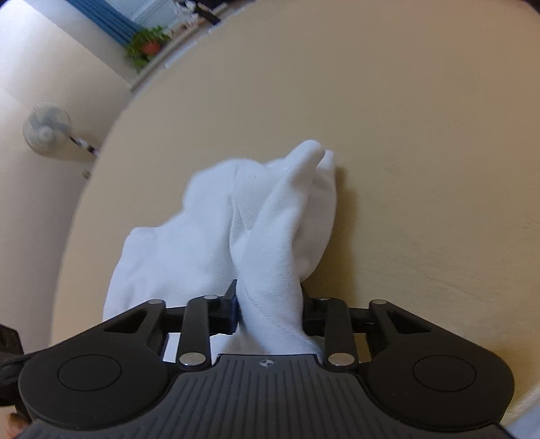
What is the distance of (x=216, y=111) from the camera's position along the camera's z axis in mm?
412

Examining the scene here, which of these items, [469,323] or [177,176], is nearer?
[469,323]

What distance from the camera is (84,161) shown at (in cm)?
182.2

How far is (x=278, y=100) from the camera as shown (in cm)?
31.7

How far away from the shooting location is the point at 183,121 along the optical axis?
1.603 feet

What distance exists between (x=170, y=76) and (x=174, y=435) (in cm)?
117.1

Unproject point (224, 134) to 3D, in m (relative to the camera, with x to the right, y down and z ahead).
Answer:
(-0.069, -0.138, 0.353)

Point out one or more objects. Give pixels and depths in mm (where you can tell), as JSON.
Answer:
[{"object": "potted plant", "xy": [145, 47], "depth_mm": 1634}, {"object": "fan", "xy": [47, 129]}]

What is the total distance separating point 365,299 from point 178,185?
0.31 meters

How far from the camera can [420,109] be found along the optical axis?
0.617 ft

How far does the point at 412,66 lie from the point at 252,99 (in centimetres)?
24.1

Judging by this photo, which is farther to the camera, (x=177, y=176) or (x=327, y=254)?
(x=177, y=176)

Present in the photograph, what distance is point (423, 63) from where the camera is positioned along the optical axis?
0.679 ft

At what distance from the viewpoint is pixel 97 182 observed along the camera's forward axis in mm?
796

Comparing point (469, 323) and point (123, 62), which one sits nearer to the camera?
point (469, 323)

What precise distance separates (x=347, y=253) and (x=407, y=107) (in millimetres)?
154

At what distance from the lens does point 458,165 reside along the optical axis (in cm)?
15.0

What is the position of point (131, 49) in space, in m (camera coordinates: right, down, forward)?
(-1.273, -1.618, 1.619)
